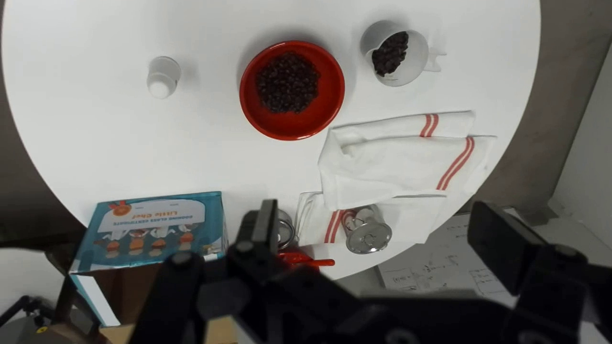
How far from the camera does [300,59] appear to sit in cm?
53.4

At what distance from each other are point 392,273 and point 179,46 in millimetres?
1226

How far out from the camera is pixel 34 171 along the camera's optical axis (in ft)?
4.518

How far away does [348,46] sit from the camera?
21.23 inches

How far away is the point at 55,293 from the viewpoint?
129.5cm

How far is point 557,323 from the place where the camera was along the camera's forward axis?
0.078 m

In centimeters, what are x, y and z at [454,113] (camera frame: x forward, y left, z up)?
(61.2, -25.9, 10.3)

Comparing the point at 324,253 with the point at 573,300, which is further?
the point at 324,253

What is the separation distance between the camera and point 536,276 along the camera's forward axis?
0.096m

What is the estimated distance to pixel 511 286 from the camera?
0.132 metres

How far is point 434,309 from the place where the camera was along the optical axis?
0.092 meters

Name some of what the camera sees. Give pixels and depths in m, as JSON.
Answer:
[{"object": "bottle", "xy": [163, 77], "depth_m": 0.483}]

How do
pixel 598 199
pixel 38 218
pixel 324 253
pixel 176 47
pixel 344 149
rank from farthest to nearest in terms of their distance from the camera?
pixel 38 218 → pixel 598 199 → pixel 324 253 → pixel 344 149 → pixel 176 47

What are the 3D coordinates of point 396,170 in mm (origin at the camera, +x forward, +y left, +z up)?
(665, -172, 4)

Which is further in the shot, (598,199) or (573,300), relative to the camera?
(598,199)

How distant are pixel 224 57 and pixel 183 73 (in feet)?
0.225

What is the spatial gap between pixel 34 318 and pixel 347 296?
1668 mm

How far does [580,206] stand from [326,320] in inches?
69.80
